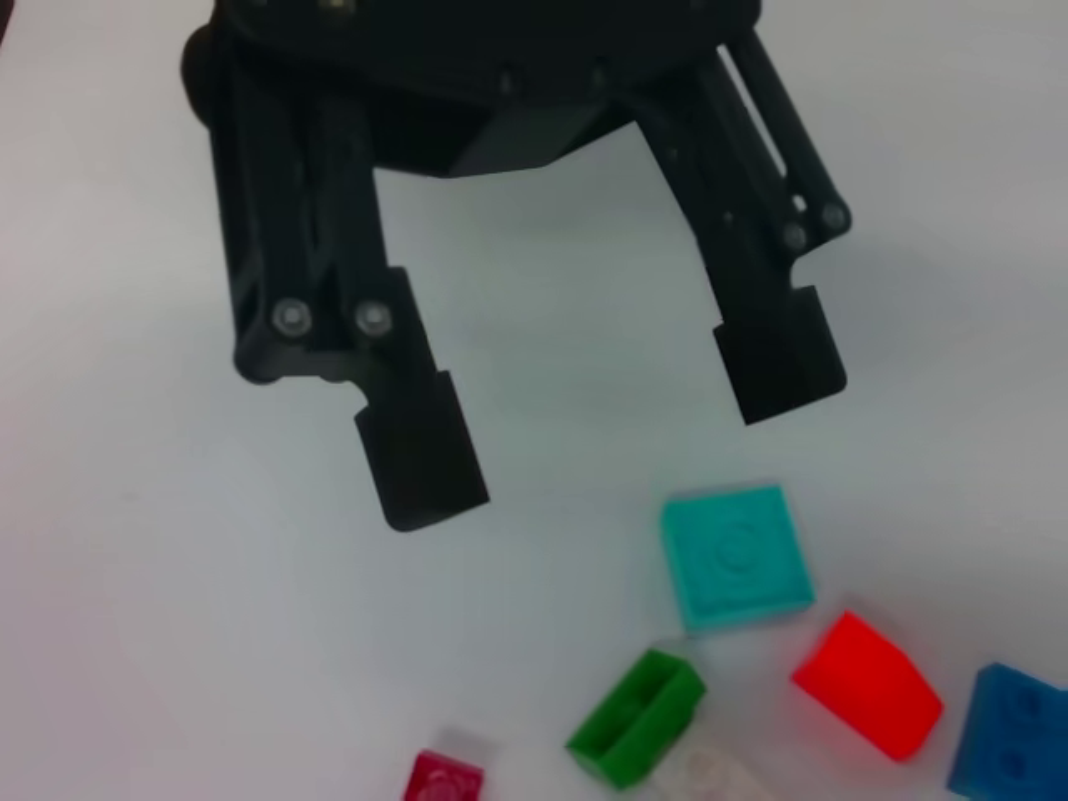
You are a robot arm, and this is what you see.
breadth of the teal block (cm):
3.3
camera range to the teal block (cm):
25.1
